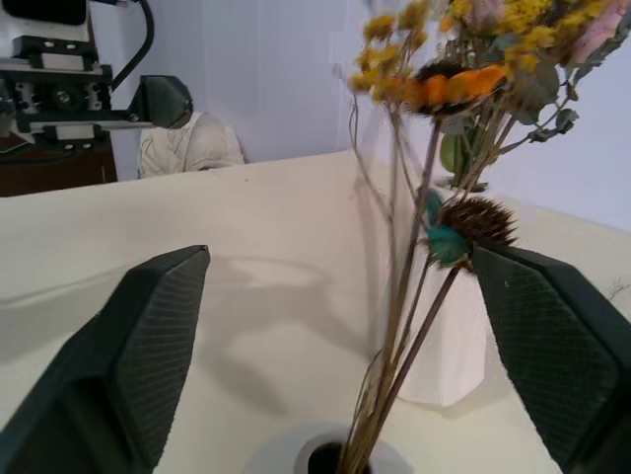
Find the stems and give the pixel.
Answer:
(401, 347)

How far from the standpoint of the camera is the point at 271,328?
0.336 metres

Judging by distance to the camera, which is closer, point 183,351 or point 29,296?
point 183,351

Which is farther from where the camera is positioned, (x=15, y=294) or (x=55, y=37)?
(x=15, y=294)

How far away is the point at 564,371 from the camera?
2.62 inches

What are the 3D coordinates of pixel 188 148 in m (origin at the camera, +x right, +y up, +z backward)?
(-0.351, 0.250, -1.127)

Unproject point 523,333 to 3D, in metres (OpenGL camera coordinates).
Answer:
(0.043, -0.020, -0.079)

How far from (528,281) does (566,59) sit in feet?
0.618

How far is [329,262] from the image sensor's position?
1.473ft

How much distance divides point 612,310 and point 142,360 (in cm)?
7.9

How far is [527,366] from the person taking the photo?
0.077 metres

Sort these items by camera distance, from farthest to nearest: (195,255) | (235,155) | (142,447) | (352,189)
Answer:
(235,155)
(352,189)
(195,255)
(142,447)

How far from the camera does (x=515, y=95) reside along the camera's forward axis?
0.214m

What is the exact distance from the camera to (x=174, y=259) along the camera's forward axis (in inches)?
3.32

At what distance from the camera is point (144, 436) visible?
6.5 cm

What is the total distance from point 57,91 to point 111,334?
0.222 m

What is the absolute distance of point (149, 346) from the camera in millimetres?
67

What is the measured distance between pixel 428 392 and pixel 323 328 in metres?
0.111
